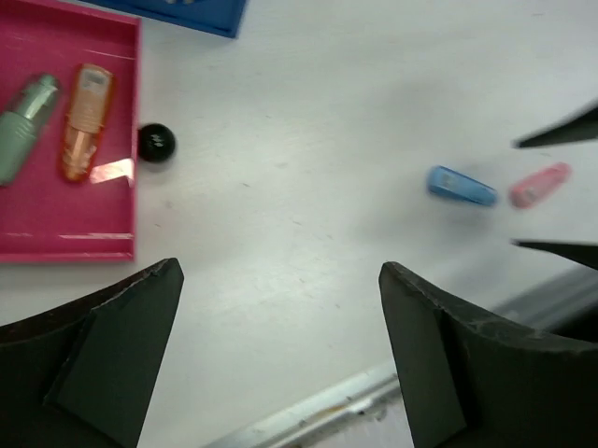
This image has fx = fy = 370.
Relative to my fingertips, how far to the side is the orange tube at pixel (87, 120)?
14.2 cm to the left
Operator question: is the pink tray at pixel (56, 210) on the right of the gripper?
no
Gripper aimed at the small black ball, within 5 cm?
no
Along the approach axis only, how far from the fingertips to the small black ball?
13.3 cm
hmm, the metal rail... left of my hand or right?
right
In this picture, the green tube at pixel (23, 126) is left of the gripper or right?
left
